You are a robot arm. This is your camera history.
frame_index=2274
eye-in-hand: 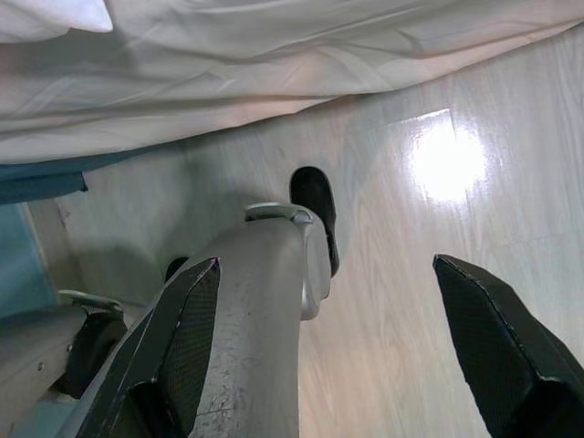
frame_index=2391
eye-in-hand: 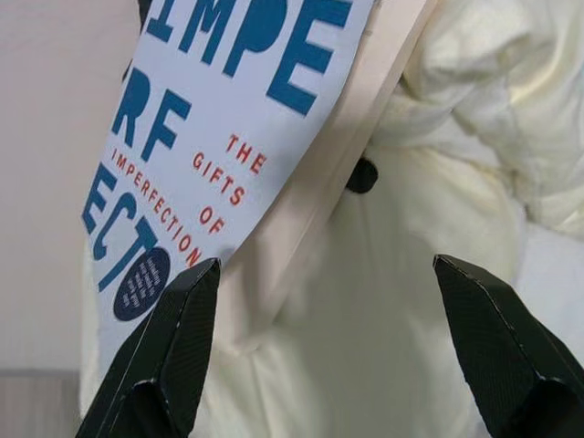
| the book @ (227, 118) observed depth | 0.15 m |
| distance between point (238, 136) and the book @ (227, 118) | 0.01 m |
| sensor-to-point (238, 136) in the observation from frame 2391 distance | 0.14 m |
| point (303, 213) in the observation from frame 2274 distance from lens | 0.46 m |
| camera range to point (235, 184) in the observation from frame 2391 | 0.14 m |
